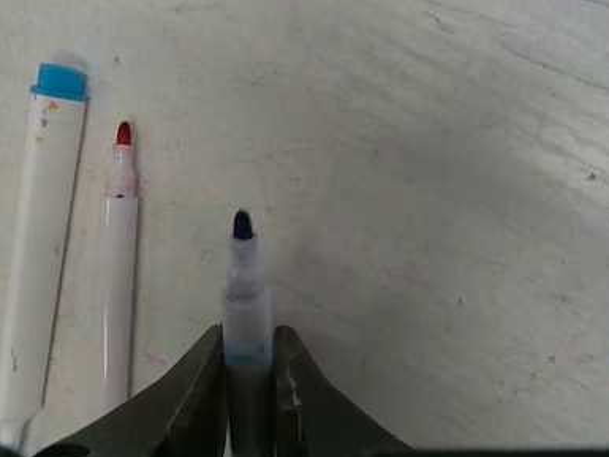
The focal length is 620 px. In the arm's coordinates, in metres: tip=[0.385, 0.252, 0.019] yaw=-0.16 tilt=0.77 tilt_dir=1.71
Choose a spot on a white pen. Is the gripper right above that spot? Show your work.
White pen: at (247, 294)
Where the gripper would land: (251, 342)
Gap right in the image ~ 0.003 m
Gap up in the image ~ 0.015 m
Image right, in the arm's axes = (cos(yaw), sin(yaw)) = (cos(-0.16), sin(-0.16)) = (0.987, -0.159)
Image up, in the arm's axes = (-sin(yaw), cos(yaw)) = (0.159, 0.987)
Move = gap right * image right + gap up * image up = 0.003 * (0.987, -0.159) + 0.015 * (0.159, 0.987) = (0.005, 0.014) m
Target = tip + move = (0.385, 0.252) + (0.005, 0.014) = (0.390, 0.266) m
Distance to move = sqrt(0.005**2 + 0.014**2) = 0.015 m
Lined up (within 0.02 m)? 0.015 < 0.02, so yes
